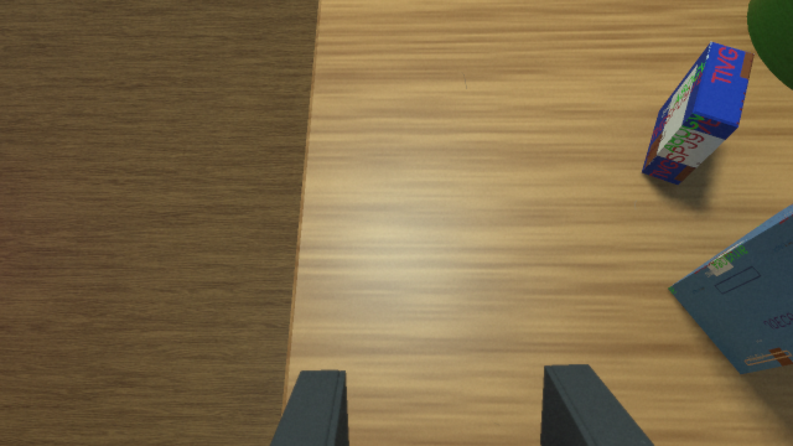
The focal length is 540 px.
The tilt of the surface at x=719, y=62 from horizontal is 0°.
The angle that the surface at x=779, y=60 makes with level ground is 90°.
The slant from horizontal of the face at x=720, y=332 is 90°.
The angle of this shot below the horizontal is 68°.
